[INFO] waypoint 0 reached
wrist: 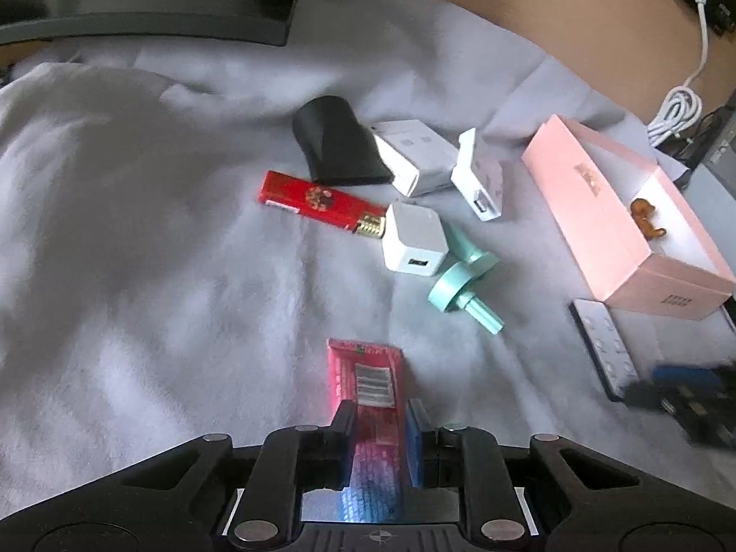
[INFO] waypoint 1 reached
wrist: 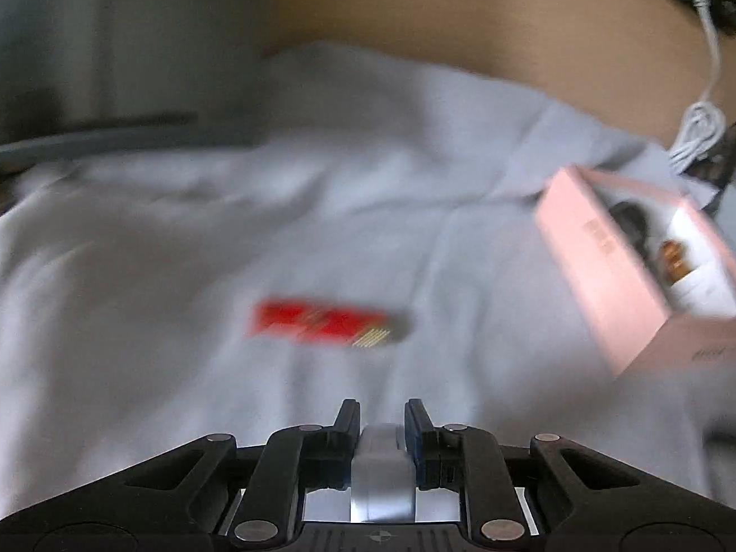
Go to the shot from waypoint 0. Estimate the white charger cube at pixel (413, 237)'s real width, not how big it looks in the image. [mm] The span of the white charger cube at pixel (413, 237) from edge to edge is 40 mm.
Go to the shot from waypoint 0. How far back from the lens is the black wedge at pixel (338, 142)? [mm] The z-distance from the camera to the black wedge at pixel (338, 142) is 269 mm.
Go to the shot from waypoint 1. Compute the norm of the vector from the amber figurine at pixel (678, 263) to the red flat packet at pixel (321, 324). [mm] The segment joining the amber figurine at pixel (678, 263) and the red flat packet at pixel (321, 324) has a length of 374 mm.
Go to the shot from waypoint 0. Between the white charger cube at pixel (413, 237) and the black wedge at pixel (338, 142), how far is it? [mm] The white charger cube at pixel (413, 237) lies at a distance from the black wedge at pixel (338, 142) of about 88 mm.
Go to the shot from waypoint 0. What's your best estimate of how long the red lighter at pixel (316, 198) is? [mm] A ruler laid along the red lighter at pixel (316, 198) would read about 81 mm.
